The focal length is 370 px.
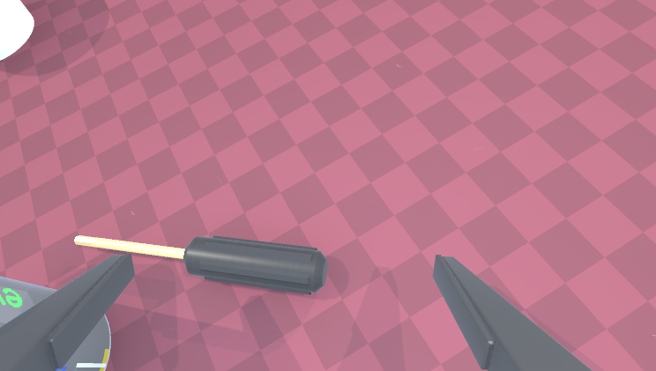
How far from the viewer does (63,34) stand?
26.1 centimetres

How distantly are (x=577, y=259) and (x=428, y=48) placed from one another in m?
0.13

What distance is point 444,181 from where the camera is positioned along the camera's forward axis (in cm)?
17.9

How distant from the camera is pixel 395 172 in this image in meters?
0.18

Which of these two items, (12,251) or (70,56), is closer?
(12,251)

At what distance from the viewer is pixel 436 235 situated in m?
0.17

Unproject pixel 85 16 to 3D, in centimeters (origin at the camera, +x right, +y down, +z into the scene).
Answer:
(-17.5, -12.3, 26.7)

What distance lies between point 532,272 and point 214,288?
0.14m

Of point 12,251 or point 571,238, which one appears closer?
point 571,238

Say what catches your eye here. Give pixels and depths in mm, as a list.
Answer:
- screwdriver [238,261]: 154 mm

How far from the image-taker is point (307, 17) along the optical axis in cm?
23.8

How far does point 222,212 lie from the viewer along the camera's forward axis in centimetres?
18.5

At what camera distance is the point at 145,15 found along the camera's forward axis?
0.26 m

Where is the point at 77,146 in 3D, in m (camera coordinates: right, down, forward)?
(-0.147, -0.023, 0.215)

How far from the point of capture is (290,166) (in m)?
0.19

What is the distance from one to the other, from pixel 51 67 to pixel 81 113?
5.4cm
